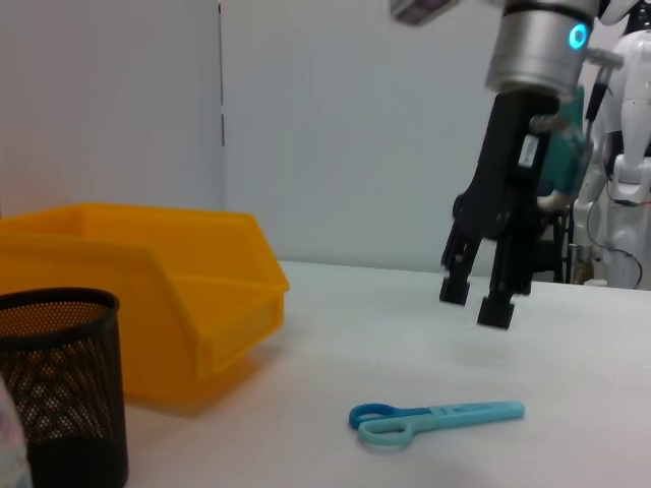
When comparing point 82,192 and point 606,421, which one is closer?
point 606,421

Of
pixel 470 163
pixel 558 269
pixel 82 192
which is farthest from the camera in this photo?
pixel 558 269

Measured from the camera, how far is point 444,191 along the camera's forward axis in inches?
31.26

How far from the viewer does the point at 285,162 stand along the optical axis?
850 millimetres

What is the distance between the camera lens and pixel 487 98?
757 millimetres

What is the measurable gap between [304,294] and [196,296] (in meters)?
0.189

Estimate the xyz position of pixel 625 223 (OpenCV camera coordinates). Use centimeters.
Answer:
(82.4, -6.4, 168.3)

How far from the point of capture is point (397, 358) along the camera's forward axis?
0.523 meters

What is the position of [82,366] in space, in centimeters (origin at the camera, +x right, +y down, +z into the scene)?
(-11.6, 5.9, 30.8)

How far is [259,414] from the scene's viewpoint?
0.427 m

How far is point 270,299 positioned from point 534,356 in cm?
23.0

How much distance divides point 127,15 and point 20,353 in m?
0.468

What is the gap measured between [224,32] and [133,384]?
0.559 meters

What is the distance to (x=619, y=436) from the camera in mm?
401

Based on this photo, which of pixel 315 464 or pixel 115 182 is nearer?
pixel 315 464

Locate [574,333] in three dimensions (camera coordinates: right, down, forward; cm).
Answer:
(23.9, 8.2, 58.5)

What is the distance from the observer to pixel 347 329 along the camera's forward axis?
590mm

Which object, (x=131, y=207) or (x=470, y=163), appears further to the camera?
(x=470, y=163)

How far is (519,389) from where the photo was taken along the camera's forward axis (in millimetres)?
466

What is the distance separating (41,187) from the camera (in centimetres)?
55.0

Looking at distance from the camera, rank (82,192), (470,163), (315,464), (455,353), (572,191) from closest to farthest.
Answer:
(315,464) < (455,353) < (82,192) < (470,163) < (572,191)

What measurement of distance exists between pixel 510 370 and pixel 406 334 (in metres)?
0.107

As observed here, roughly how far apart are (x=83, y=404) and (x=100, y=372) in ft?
0.055
